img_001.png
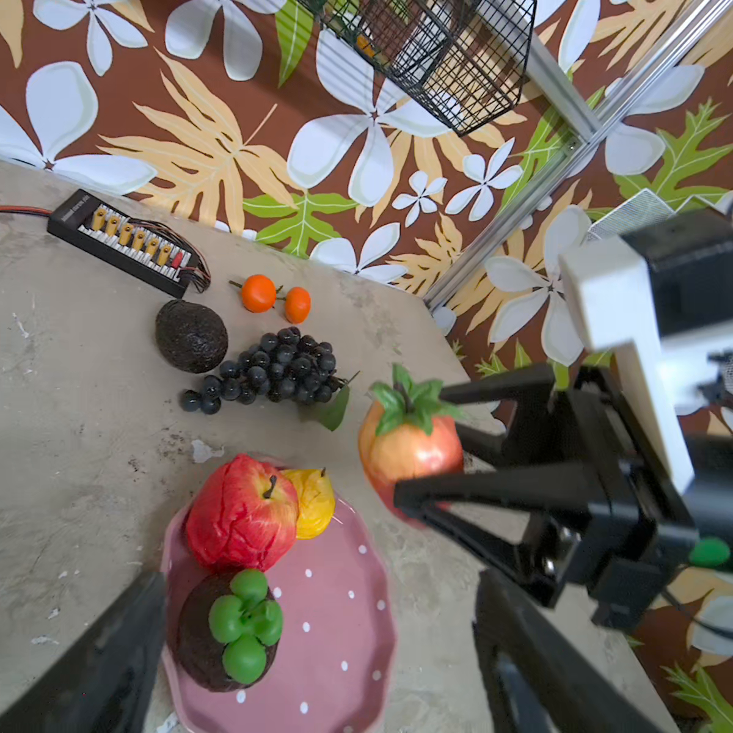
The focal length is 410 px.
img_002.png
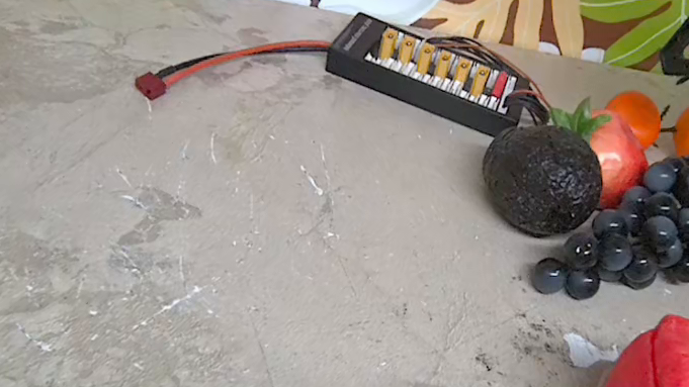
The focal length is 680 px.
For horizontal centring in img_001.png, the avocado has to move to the right.
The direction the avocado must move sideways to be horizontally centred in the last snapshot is left.
